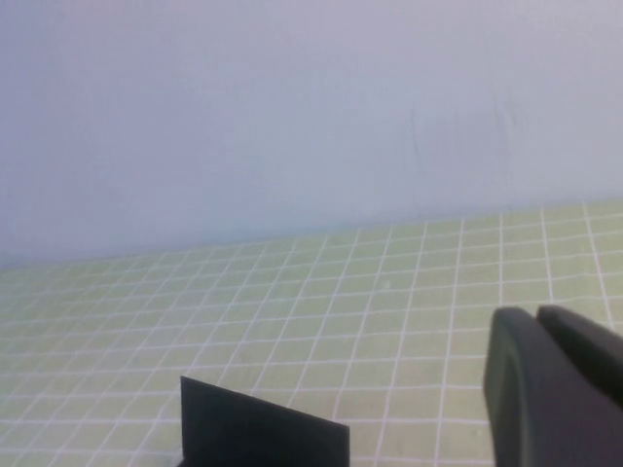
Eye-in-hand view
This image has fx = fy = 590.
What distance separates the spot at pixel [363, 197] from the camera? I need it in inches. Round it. 34 inches
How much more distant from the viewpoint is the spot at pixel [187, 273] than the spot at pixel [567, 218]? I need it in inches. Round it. 7 inches
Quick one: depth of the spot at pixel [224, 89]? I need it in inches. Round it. 33 inches
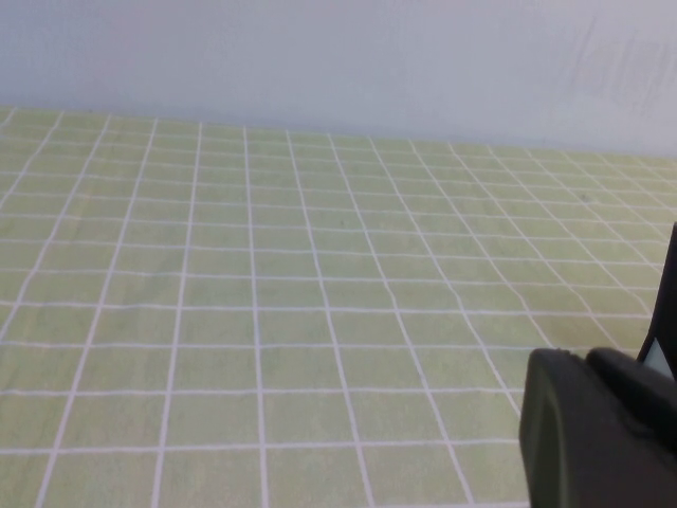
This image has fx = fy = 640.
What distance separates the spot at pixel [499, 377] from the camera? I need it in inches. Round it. 16 inches
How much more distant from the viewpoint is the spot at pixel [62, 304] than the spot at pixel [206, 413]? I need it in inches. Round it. 3 inches
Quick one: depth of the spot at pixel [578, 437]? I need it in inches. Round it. 3 inches
